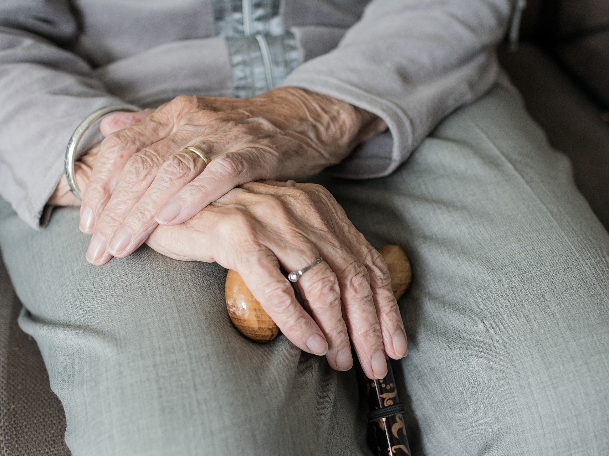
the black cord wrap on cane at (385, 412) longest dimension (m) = 0.022
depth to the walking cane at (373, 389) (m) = 0.367
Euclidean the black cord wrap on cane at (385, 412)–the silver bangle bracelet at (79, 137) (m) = 0.259
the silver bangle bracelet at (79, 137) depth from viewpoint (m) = 0.391
